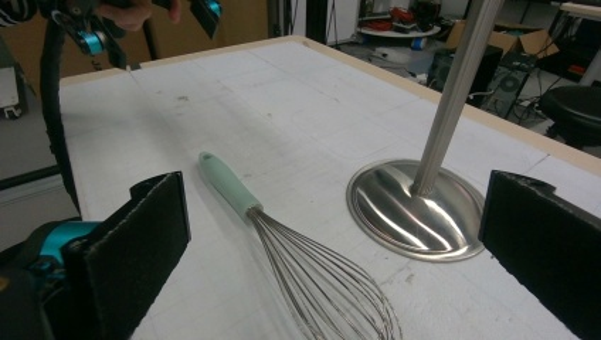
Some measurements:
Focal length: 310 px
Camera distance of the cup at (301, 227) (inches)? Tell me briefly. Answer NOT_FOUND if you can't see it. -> NOT_FOUND
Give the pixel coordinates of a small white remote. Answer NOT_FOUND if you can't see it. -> NOT_FOUND
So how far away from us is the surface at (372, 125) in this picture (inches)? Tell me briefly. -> The camera is 17.6 inches from the surface at (372, 125).
